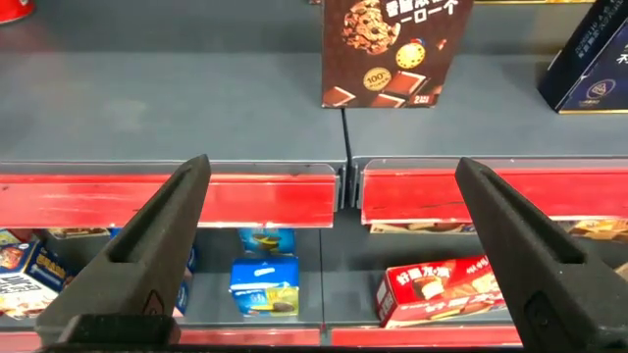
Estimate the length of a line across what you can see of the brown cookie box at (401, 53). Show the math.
Real span ≈ 8.8 cm
Edges: (322, 53), (454, 53)
Span in pixels = 454 - 322 = 132 px
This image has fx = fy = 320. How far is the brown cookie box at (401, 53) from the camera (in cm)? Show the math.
Depth = focal length · real span / span in pixels = 320 · 8.8 / 132 = 21.3 cm
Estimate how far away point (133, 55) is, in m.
0.294
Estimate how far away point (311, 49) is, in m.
0.299
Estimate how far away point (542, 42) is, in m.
0.305
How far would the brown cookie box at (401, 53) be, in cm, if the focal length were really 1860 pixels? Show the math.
Depth = focal length · real span / span in pixels = 1860 · 8.8 / 132 = 124.0 cm
